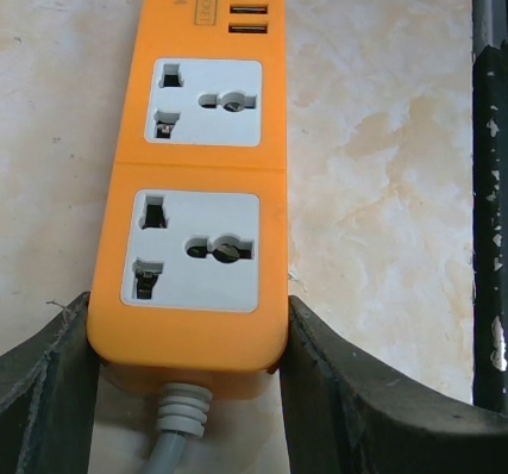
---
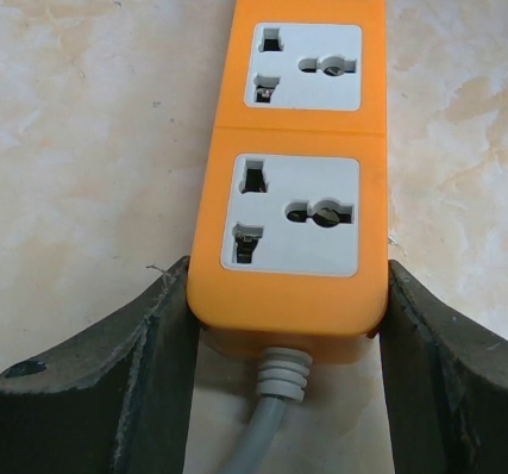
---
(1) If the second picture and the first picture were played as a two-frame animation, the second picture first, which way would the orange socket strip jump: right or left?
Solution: left
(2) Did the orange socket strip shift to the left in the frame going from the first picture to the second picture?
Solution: no
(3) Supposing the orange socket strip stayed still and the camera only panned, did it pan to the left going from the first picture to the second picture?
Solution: yes
